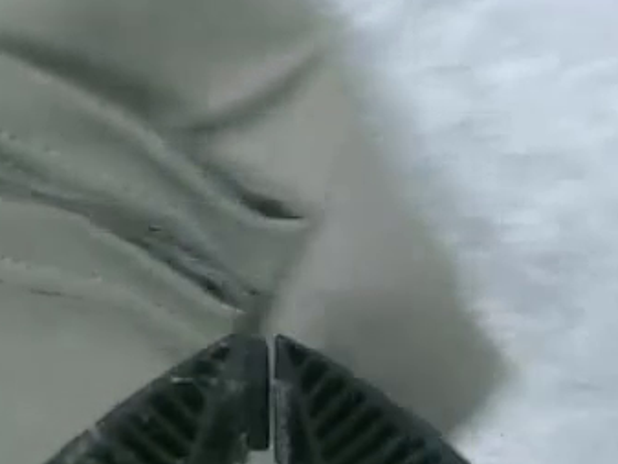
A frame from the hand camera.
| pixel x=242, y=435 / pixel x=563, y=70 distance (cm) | 9.5 |
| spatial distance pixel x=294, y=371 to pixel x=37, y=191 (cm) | 6.6 |
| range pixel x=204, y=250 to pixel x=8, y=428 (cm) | 5.4 |
